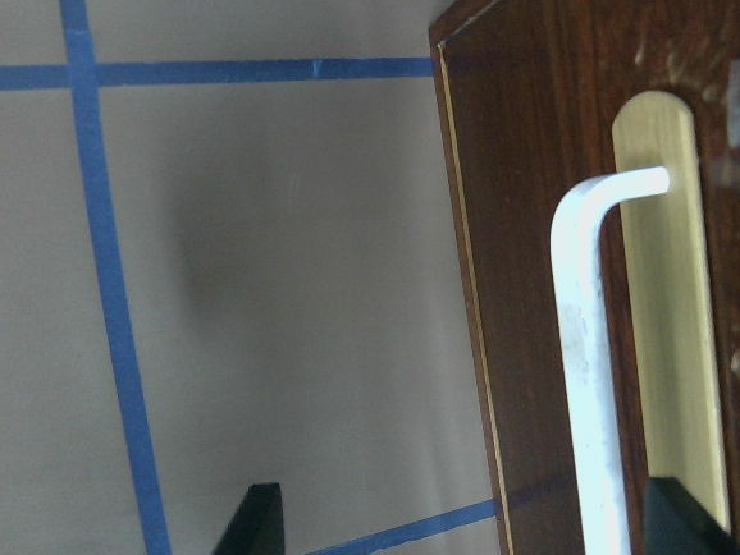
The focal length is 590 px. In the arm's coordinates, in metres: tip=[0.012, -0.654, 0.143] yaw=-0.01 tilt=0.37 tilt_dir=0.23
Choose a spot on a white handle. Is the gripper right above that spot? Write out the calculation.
White handle: pixel (581, 211)
Where the gripper would land: (340, 391)
Offset right in the picture ≈ 0.029 m
Offset up in the picture ≈ 0.075 m
Picture right, in the arm's axes = (cos(yaw), sin(yaw)) = (cos(-0.01), sin(-0.01)) = (1.000, -0.010)
Picture up, in the arm's axes = (-sin(yaw), cos(yaw)) = (0.010, 1.000)
Move = offset right × picture right + offset up × picture up = 0.029 × (1.000, -0.010) + 0.075 × (0.010, 1.000) = (0.030, 0.075) m
Target = tip + move = (0.012, -0.654) + (0.030, 0.075) = (0.042, -0.579) m
Length of the move = √(0.030² + 0.075²) = 0.081 m
Lined up (within 0.02 m)? 0.081 ≥ 0.02, so no
